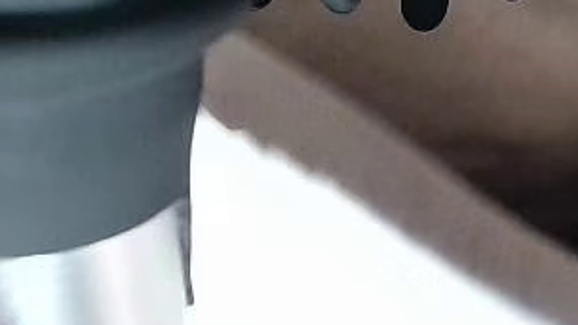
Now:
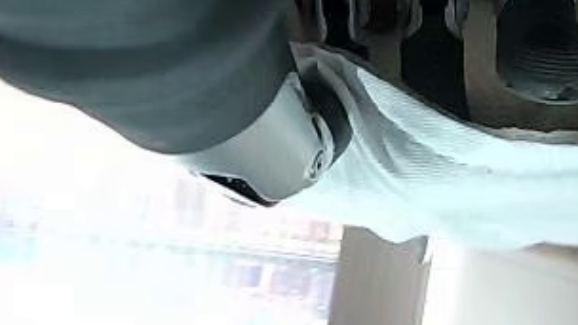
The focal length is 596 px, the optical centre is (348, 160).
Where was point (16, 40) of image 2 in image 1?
on the gripper
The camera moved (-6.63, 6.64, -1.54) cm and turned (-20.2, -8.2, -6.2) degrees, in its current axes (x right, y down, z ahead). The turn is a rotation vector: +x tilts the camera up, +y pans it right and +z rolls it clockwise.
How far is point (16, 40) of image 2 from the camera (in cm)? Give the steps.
In image 1: it moves with the camera, so can't triangulate
Estimated depth ≈ 8.1 cm
